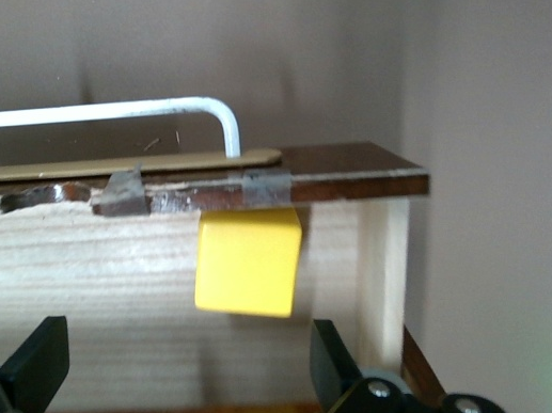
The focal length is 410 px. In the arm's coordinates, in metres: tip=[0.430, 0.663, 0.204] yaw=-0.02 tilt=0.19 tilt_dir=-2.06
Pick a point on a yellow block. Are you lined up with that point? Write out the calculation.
Yellow block: pixel (247, 263)
Going straight down, the gripper lands at: (204, 277)
Error right in the picture ≈ 0.021 m
Error up in the picture ≈ 0.008 m
Picture right, in the arm's axes = (cos(yaw), sin(yaw)) = (cos(-0.02), sin(-0.02)) = (1.000, -0.020)
Picture up, in the arm's axes = (-sin(yaw), cos(yaw)) = (0.020, 1.000)
Move = error right * picture right + error up * picture up = 0.021 * (1.000, -0.020) + 0.008 * (0.020, 1.000) = (0.021, 0.008) m
Goal = tip + move = (0.430, 0.663) + (0.021, 0.008) = (0.451, 0.671) m
Distance to move = sqrt(0.021^2 + 0.008^2) = 0.022 m
Lined up (within 0.02 m)? 0.022 >= 0.02, so no
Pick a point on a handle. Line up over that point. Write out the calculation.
Handle: pixel (80, 115)
Going straight down, the gripper lands at: (204, 277)
Error right in the picture ≈ -0.062 m
Error up in the picture ≈ 0.077 m
Picture right, in the arm's axes = (cos(yaw), sin(yaw)) = (cos(-0.02), sin(-0.02)) = (1.000, -0.020)
Picture up, in the arm's axes = (-sin(yaw), cos(yaw)) = (0.020, 1.000)
Move = error right * picture right + error up * picture up = -0.062 * (1.000, -0.020) + 0.077 * (0.020, 1.000) = (-0.060, 0.078) m
Goal = tip + move = (0.430, 0.663) + (-0.060, 0.078) = (0.370, 0.741) m
Distance to move = sqrt((-0.060)^2 + 0.078^2) = 0.098 m
Lined up before moving (within 0.02 m)? 0.098 >= 0.02, so no
